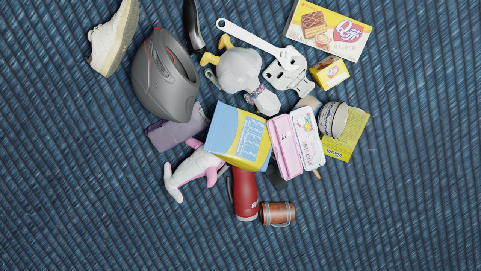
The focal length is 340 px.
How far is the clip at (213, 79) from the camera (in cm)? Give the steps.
Edges: (205, 68), (221, 90)
Actual size across the view ~ 8.0 cm
Size in pixels = sqrt((221 - 205)**2 + (90 - 68)**2) = 27 px
Distance from the camera = focal length * actual size / size in pixels = 340 * 8.0 / 27 = 100.7 cm
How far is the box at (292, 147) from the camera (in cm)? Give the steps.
Edges: (300, 107), (319, 178)
Actual size across the view ~ 22.4 cm
Size in pixels = sqrt((319 - 300)**2 + (178 - 107)**2) = 73 px
Distance from the camera = focal length * actual size / size in pixels = 340 * 22.4 / 73 = 104.3 cm
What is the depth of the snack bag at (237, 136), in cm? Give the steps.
Edges: (209, 127), (271, 150)
Actual size across the view ~ 19.9 cm
Size in pixels = sqrt((271 - 209)**2 + (150 - 127)**2) = 66 px
Distance from the camera = focal length * actual size / size in pixels = 340 * 19.9 / 66 = 102.5 cm
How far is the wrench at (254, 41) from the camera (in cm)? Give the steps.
Edges: (220, 17), (300, 66)
Actual size across the view ~ 27.0 cm
Size in pixels = sqrt((300 - 220)**2 + (66 - 17)**2) = 94 px
Distance from the camera = focal length * actual size / size in pixels = 340 * 27.0 / 94 = 97.7 cm
